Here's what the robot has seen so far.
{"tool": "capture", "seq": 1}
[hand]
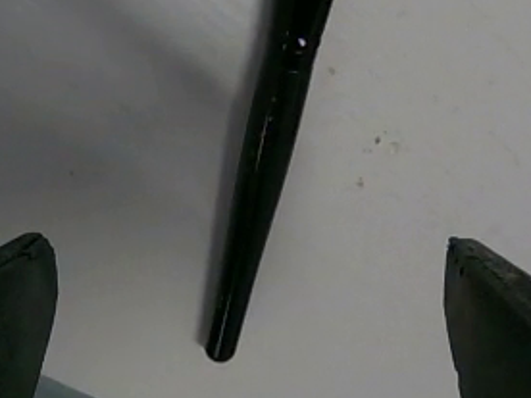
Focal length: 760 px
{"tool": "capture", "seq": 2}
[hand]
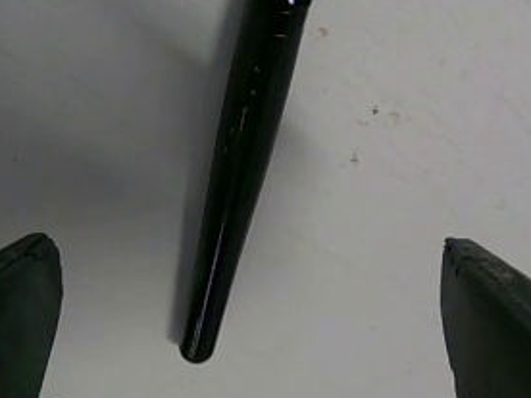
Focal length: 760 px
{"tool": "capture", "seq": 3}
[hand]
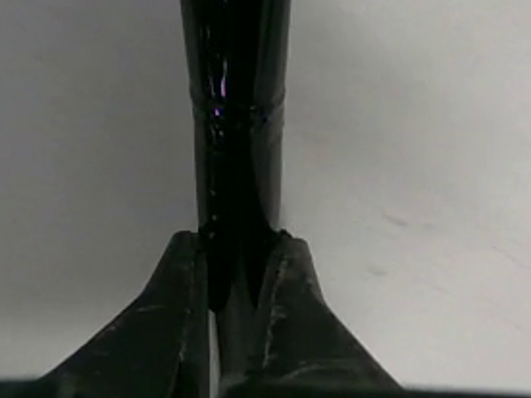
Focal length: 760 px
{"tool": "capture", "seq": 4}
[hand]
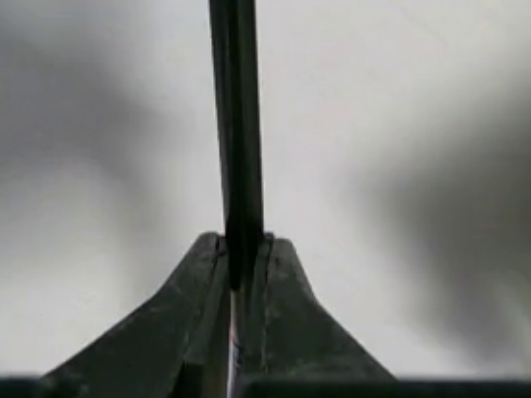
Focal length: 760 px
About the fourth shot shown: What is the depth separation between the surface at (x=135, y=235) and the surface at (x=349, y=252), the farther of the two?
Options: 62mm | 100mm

62mm

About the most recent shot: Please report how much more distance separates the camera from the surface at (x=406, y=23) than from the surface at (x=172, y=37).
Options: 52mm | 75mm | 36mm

36mm

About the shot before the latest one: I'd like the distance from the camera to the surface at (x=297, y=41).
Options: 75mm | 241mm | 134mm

134mm

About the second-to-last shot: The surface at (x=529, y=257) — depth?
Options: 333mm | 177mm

177mm

